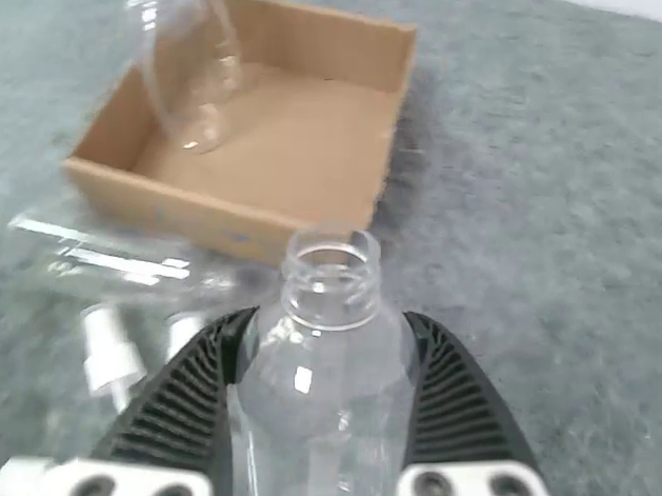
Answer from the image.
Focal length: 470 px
Distance from the spot at pixel (240, 331) to the spot at pixel (135, 448)? (Unit: cm) Reply in plain English.
Going straight from the spot at pixel (135, 448) to the spot at pixel (240, 331) covers 4.1 cm.
distance from the spot at pixel (578, 140) to the spot at pixel (567, 356)? (Unit: cm) Reply in plain English.
Measured in 3D, the distance from the spot at pixel (578, 140) to the spot at pixel (567, 356) is 17.3 cm.
Could you tell me how far apart the spot at pixel (517, 273) and the spot at pixel (590, 21) really are? (Unit: cm) Reply in plain English.
As the crow flies, the spot at pixel (517, 273) to the spot at pixel (590, 21) is 28.4 cm.
I want to know how far the spot at pixel (240, 331) is from the camera. (Unit: cm) Reply in plain English.
The camera is separated from the spot at pixel (240, 331) by 11.9 cm.
For the spot at pixel (590, 21) and the spot at pixel (135, 448), whose distance to the camera is larger? Reply in plain English.
Of the spot at pixel (590, 21) and the spot at pixel (135, 448), the camera is farther from the spot at pixel (590, 21).
Of the spot at pixel (517, 273) and the spot at pixel (578, 140), which has the smaller depth? Reply in plain English.
Comparing how far the spot at pixel (517, 273) and the spot at pixel (578, 140) are from the camera, the nearer is the spot at pixel (517, 273).
Need depth of the spot at pixel (567, 356) from the camera. (Unit: cm) Reply in plain English.
The z-distance from the camera to the spot at pixel (567, 356) is 26.5 cm.
What distance is the spot at pixel (313, 27) from the camera at? (Unit: cm) Reply in plain English.
The spot at pixel (313, 27) appears at a camera distance of 33.8 cm.
